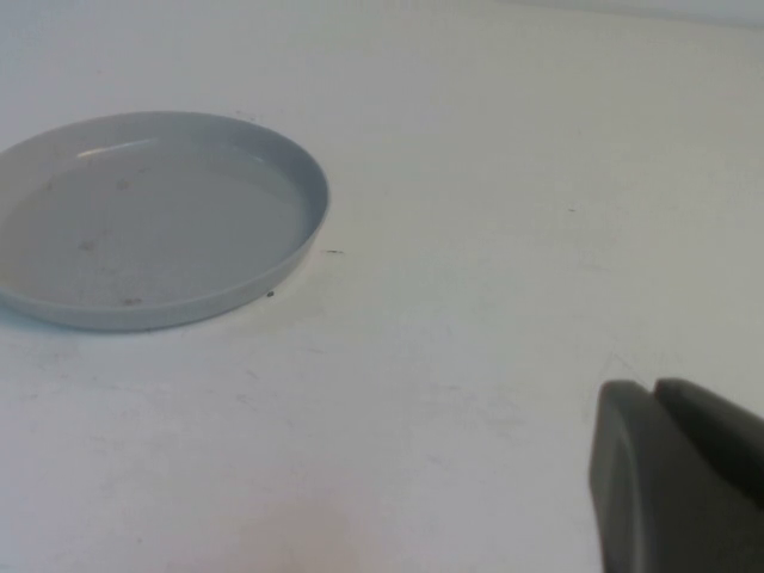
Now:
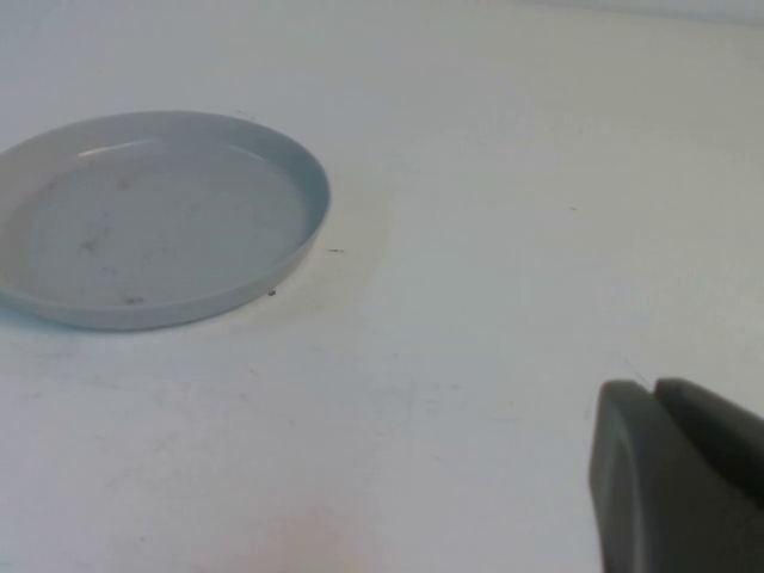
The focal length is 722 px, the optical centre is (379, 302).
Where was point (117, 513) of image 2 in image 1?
[114, 515]
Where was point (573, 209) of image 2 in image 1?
[573, 211]
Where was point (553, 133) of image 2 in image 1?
[552, 134]
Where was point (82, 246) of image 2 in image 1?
[81, 247]
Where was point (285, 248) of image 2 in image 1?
[284, 250]
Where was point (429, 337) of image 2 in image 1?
[428, 338]
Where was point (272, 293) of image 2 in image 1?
[271, 294]
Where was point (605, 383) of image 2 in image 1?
[605, 384]
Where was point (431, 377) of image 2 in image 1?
[430, 379]
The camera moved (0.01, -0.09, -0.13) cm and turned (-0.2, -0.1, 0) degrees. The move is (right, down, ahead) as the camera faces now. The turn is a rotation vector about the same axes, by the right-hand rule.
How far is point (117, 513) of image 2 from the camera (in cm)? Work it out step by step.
Same point in image 1: (114, 515)
Lens distortion: small
Corrected for the turn = (114, 515) rotated by (0.2, 0.1, 0) degrees = (116, 512)
Disparity in x = 116 - 117 = -1 px, too small to triangulate
Estimated depth ≈ 27.7 cm
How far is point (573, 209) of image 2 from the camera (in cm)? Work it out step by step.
Same point in image 1: (573, 211)
Lens distortion: small
Corrected for the turn = (573, 211) rotated by (0.2, 0.1, 0) degrees = (574, 208)
Disparity in x = 574 - 573 = 1 px, too small to triangulate
Estimated depth ≈ 46.5 cm
